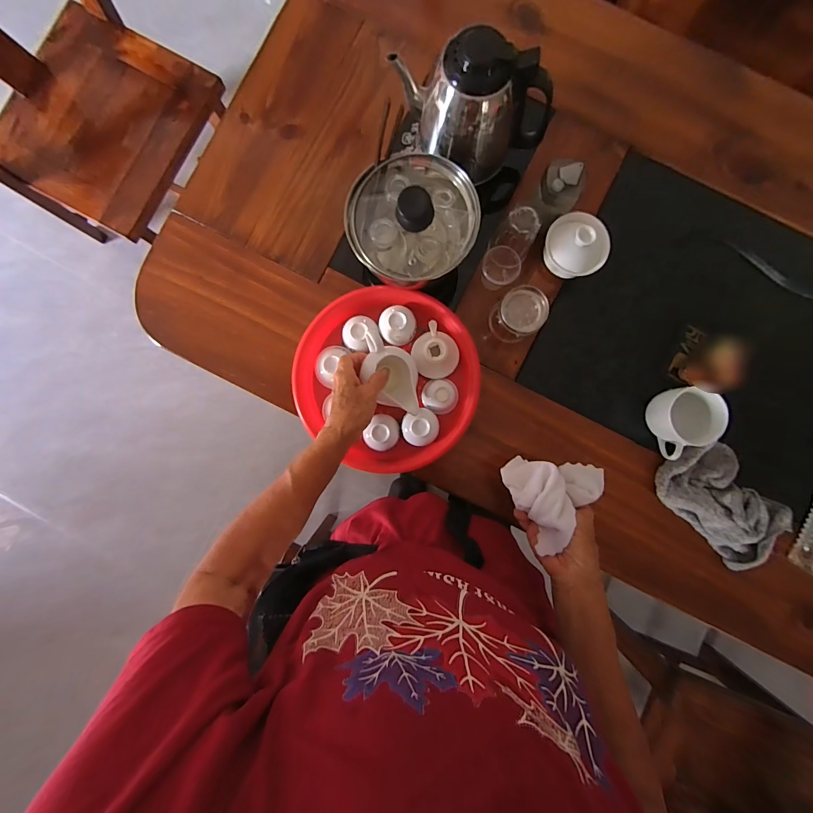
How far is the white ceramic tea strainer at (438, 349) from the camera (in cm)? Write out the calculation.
Edge pixels: (418, 337), (452, 373)
True size ≈ 7.0 cm
Size in the image = √((452 − 418)² + (373 − 337)²) = 50 px
Focal length ≈ 350 px
Depth = focal length × true size ÷ size in the image = 350 × 7.0 ÷ 50 = 49.0 cm
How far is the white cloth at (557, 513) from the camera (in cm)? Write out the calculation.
Edge pixels: (501, 480), (604, 480)
True size ≈ 12.0 cm
Size in the image = 604 − 501 = 103 px
Depth = focal length × true size ÷ size in the image = 350 × 12.0 ÷ 103 = 40.8 cm
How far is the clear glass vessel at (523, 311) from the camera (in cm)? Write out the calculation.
Edge pixels: (489, 314), (549, 314)
True size ≈ 8.1 cm
Size in the image = 549 − 489 = 60 px
Depth = focal length × true size ÷ size in the image = 350 × 8.1 ÷ 60 = 47.2 cm
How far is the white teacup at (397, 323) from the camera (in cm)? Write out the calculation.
Edge pixels: (397, 305), (397, 346)
True size ≈ 5.8 cm
Size in the image = 346 − 305 = 41 px
Depth = focal length × true size ÷ size in the image = 350 × 5.8 ÷ 41 = 49.5 cm
